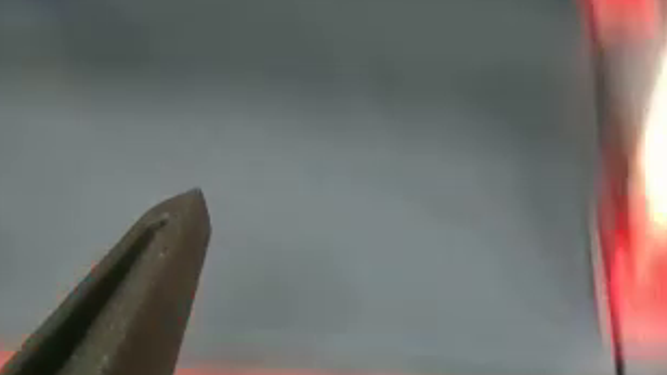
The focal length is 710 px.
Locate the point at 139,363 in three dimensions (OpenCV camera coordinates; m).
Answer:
(-0.025, 0.023, 0.097)

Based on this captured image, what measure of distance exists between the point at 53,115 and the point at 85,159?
1.55 inches

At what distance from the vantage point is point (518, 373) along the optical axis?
251 mm

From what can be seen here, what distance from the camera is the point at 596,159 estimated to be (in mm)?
320

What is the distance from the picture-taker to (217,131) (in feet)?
1.179

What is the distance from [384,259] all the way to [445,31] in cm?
16.3

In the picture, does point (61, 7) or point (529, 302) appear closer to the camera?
point (529, 302)

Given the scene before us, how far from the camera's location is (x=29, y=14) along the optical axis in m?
0.442

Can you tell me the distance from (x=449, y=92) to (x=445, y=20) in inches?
2.51

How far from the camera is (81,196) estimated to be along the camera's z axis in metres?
0.337

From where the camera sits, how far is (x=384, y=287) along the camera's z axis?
285 mm

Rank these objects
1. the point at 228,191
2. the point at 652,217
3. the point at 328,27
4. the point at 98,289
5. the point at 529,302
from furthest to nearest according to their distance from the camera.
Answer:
the point at 328,27
the point at 228,191
the point at 529,302
the point at 652,217
the point at 98,289

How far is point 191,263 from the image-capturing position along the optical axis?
0.119m

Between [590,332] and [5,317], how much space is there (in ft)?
0.747

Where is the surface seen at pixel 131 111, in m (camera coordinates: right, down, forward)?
(-0.099, -0.037, 0.375)

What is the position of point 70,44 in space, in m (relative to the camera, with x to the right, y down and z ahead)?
(-0.142, -0.078, 0.419)

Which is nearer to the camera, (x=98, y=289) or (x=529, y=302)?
(x=98, y=289)

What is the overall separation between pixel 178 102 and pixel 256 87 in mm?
39

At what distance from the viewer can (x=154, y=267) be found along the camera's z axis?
0.344ft

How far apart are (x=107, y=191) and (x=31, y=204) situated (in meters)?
0.032

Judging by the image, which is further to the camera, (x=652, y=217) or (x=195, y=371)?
(x=195, y=371)

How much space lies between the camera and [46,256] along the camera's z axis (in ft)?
1.032

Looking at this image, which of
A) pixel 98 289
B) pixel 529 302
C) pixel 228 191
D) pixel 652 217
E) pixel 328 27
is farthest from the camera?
pixel 328 27
